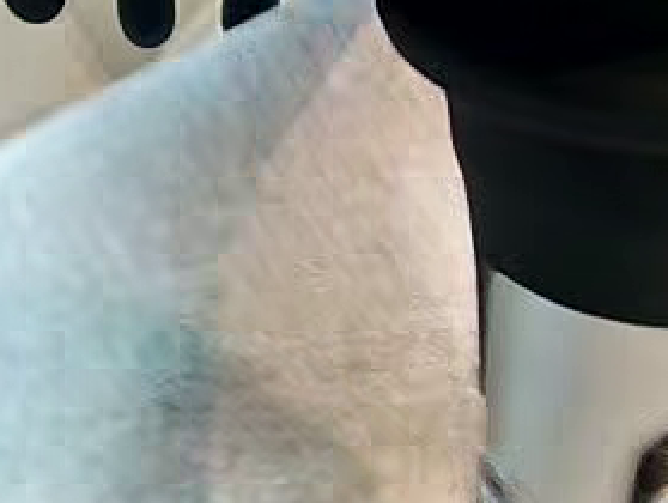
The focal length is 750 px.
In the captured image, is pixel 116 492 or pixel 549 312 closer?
pixel 549 312

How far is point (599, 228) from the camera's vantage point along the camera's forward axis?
0.181 feet

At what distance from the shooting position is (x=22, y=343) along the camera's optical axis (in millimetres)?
109

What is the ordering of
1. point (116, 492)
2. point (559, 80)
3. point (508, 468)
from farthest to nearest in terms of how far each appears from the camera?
1. point (116, 492)
2. point (508, 468)
3. point (559, 80)

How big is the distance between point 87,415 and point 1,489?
51 mm

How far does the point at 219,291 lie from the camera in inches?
4.44

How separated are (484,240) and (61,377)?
7.1 centimetres

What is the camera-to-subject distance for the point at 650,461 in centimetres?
6.9

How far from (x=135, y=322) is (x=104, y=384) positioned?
0.010 meters

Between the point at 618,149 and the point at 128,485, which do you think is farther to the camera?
the point at 128,485

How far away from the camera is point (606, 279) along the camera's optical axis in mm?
57

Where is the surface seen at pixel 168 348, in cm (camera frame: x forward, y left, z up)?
(11.1, 2.5, -1.5)

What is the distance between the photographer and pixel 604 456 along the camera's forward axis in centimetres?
6.9

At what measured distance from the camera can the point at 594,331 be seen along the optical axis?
2.41 inches

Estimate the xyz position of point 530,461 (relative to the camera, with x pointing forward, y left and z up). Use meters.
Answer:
(0.075, -0.017, -0.019)

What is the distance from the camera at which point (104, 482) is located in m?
0.104

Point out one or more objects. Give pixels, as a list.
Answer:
- fabric (130, 475)

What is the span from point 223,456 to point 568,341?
59mm
